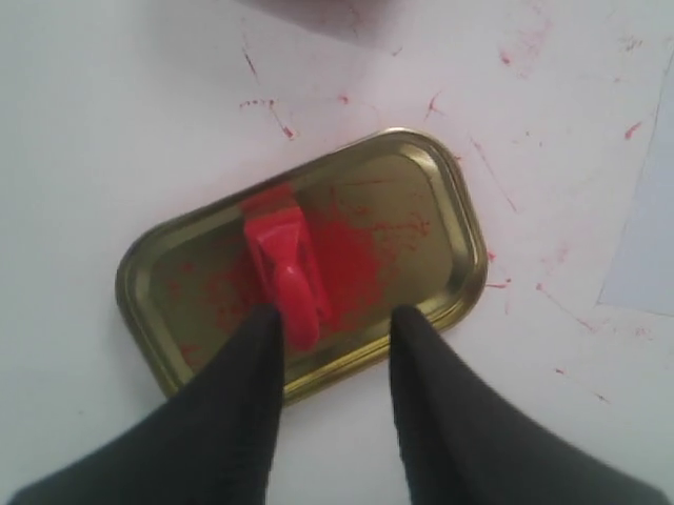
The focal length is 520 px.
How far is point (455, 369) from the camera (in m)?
0.094
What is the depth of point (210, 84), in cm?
19.0
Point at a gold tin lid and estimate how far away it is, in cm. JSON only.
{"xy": [384, 202], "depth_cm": 21.0}
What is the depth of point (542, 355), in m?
0.239
